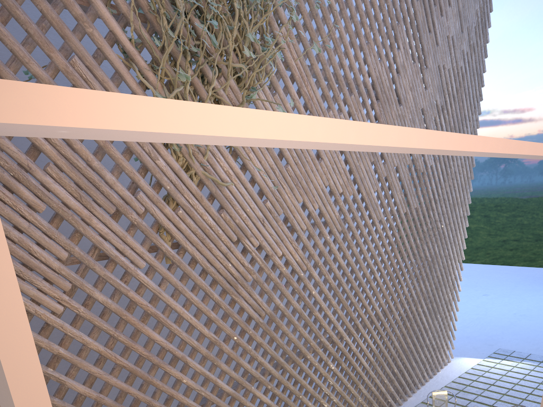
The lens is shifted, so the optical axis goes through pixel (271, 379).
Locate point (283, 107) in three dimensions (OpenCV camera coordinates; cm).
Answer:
(6, -128, 206)

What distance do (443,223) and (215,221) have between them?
2840 mm

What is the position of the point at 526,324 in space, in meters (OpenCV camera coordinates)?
(3.63, -0.77, 6.21)

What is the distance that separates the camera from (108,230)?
152cm

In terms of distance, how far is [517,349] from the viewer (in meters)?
5.30

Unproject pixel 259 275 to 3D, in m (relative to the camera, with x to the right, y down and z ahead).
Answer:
(-0.06, -0.51, 2.17)

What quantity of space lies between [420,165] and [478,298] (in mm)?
5179

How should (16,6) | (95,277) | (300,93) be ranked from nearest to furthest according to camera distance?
1. (16,6)
2. (300,93)
3. (95,277)

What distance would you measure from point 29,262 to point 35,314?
16 centimetres

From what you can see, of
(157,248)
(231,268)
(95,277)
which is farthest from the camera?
(95,277)

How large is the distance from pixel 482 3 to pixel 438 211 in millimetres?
1728

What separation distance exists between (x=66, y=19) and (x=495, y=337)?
216 inches

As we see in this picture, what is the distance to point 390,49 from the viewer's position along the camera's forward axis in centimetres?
280

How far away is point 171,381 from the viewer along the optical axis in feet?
11.8

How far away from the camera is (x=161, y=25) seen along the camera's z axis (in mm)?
1460

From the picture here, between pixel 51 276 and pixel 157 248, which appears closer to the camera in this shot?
pixel 51 276

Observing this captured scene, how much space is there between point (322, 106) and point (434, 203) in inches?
71.1

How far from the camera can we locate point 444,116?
3540 millimetres

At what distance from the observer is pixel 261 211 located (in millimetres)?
2112

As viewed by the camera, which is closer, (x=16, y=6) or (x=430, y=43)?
(x=16, y=6)

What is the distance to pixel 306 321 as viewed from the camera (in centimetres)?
259

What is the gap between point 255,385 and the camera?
433cm

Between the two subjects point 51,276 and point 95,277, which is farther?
point 95,277
